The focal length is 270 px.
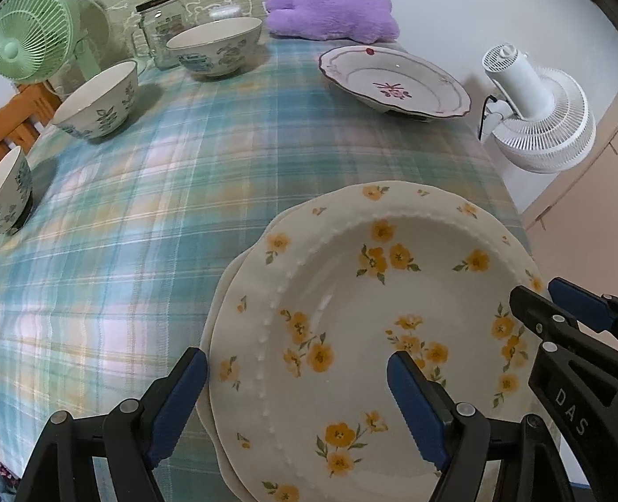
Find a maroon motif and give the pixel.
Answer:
(394, 88)

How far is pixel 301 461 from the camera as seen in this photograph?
0.309 feet

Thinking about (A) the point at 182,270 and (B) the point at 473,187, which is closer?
(A) the point at 182,270

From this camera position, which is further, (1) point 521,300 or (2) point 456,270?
(2) point 456,270

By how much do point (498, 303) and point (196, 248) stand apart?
0.201 meters

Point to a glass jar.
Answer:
(159,23)

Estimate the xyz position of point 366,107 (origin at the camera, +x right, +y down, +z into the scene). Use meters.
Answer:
(0.062, -0.153, 0.256)

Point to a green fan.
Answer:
[31,31]

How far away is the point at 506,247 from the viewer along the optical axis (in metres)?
0.136

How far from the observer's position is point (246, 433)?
0.094m

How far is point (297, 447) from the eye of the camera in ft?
0.324

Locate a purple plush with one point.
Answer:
(328, 9)

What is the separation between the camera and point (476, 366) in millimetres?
128

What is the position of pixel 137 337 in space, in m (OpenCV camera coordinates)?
(-0.114, 0.056, 0.148)

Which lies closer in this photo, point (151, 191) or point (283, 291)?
point (283, 291)

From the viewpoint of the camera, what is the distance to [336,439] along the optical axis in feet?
0.363

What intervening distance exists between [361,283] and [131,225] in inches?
7.19

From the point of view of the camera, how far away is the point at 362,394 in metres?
0.125

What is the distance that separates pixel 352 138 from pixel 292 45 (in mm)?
265

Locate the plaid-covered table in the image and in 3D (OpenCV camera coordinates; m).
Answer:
(159, 190), at (-0.126, -0.055, 0.204)

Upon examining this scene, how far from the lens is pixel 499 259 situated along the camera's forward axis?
0.439 ft

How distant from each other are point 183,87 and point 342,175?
26.3cm
